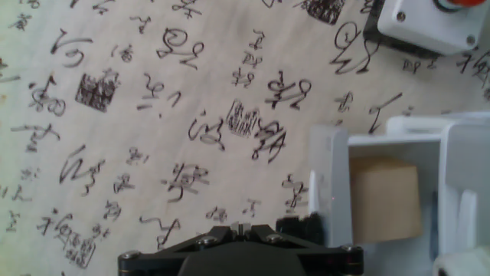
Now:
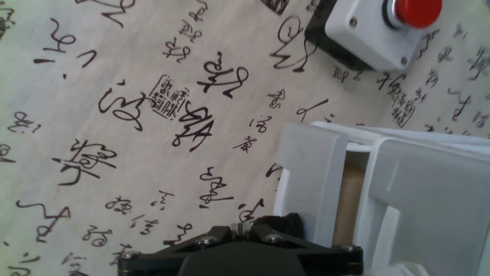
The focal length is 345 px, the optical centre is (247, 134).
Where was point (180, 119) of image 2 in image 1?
[255, 136]
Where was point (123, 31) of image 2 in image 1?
[198, 72]
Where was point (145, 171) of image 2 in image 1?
[232, 184]
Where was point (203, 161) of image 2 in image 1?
[282, 169]
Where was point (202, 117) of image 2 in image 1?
[274, 131]
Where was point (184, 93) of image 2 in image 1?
[254, 112]
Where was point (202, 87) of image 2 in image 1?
[270, 104]
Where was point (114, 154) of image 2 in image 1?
[206, 172]
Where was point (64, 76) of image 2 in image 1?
[160, 115]
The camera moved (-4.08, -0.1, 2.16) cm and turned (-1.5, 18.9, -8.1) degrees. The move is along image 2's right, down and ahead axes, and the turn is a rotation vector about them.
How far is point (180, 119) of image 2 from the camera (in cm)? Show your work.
In image 1: (255, 136)
Lens distortion: small
With the camera's turn undone = (255, 136) rotated by (1.5, -18.9, 8.1) degrees = (138, 120)
Shift in x = 138 - 180 = -42 px
Pixels from centre = 138 - 247 = -109 px
Depth = (focal length × move right - pixels from centre × move ahead) / shift = (345 × (-4.08) - (-109) × 2.16) / (-42) = (-1407.6 - (-235.44)) / (-42) = -1172.16 / (-42) = 27.9 cm
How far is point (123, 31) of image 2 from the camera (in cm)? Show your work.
In image 1: (198, 72)
Lens distortion: small
With the camera's turn undone = (198, 72) rotated by (1.5, -18.9, 8.1) degrees = (83, 40)
Shift in x = 83 - 123 = -40 px
Pixels from centre = 83 - 247 = -164 px
Depth = (focal length × move right - pixels from centre × move ahead) / shift = (345 × (-4.08) - (-164) × 2.16) / (-40) = (-1407.6 - (-354.24)) / (-40) = -1053.36 / (-40) = 26.3 cm
